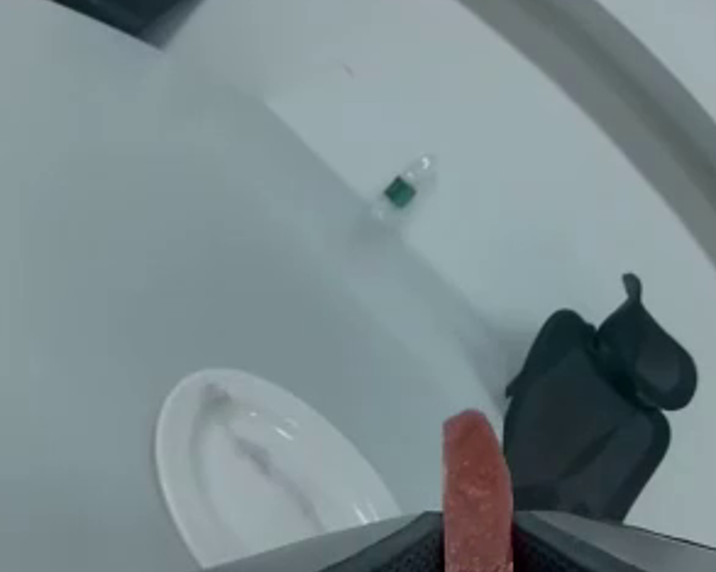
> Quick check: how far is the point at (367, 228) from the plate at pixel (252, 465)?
63.6 cm.
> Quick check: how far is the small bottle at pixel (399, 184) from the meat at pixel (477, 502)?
86.3 cm.
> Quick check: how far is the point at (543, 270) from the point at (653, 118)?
47.5 cm.
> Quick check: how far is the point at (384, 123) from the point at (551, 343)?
71.1 cm.
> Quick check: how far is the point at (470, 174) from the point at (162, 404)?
84.5 cm.
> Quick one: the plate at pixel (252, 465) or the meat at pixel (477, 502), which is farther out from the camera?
The plate.
